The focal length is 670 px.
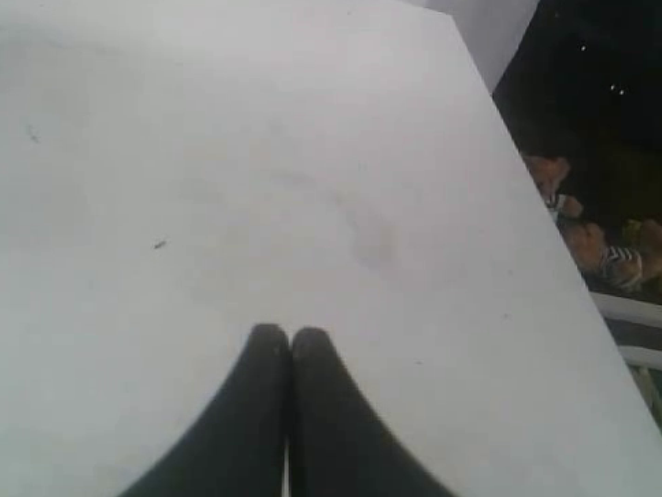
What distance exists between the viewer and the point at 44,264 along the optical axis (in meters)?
0.308

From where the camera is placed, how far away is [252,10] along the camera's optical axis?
582 millimetres

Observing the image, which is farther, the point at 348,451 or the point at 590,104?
the point at 590,104

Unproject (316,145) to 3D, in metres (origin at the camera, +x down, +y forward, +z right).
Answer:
(-0.070, 0.454, -0.010)

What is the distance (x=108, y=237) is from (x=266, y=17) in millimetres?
320

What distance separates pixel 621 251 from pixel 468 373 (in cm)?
138.6

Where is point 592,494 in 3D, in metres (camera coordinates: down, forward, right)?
(0.108, 0.318, 0.115)

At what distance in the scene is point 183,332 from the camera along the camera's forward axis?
0.307m

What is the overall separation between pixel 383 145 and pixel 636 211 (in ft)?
4.966

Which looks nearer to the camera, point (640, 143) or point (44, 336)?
point (44, 336)

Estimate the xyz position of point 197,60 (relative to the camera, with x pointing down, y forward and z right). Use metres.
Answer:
(-0.139, 0.486, -0.099)

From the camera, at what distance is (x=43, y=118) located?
1.253 feet

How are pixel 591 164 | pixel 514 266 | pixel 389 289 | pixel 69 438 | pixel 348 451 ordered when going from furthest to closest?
pixel 591 164
pixel 514 266
pixel 389 289
pixel 69 438
pixel 348 451

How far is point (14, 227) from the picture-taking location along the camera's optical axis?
317mm

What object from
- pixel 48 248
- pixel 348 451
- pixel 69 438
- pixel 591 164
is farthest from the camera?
pixel 591 164

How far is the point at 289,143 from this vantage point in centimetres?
44.5

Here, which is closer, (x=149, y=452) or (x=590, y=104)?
(x=149, y=452)

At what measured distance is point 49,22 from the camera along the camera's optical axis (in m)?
0.460

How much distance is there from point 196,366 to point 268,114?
0.729ft

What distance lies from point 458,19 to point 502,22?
0.051 meters

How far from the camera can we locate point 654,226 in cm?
167.5

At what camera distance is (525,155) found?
1710mm

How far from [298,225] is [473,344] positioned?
0.114 meters
